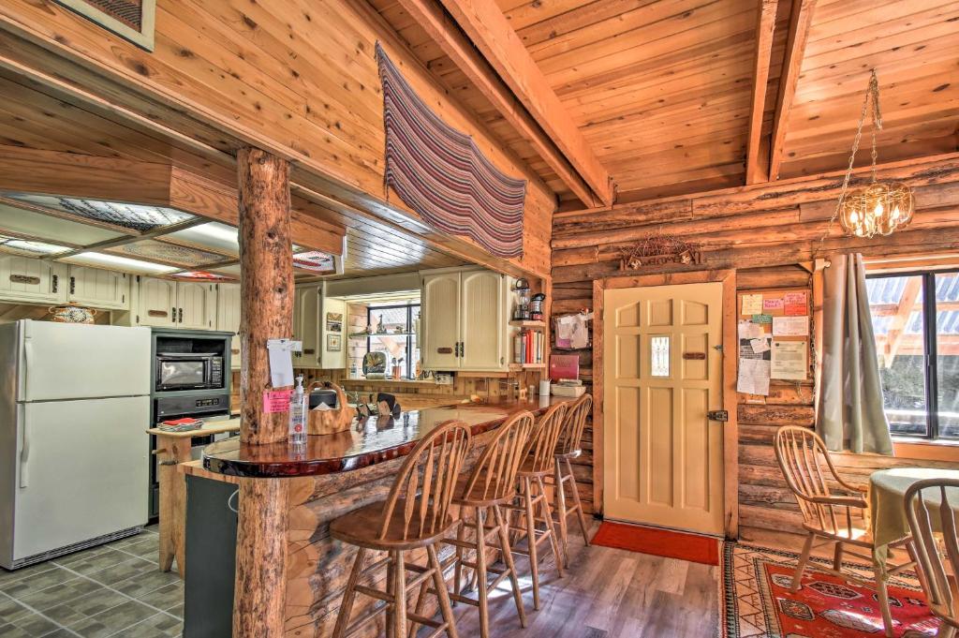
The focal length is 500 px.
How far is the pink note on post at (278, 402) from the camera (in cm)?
185.3
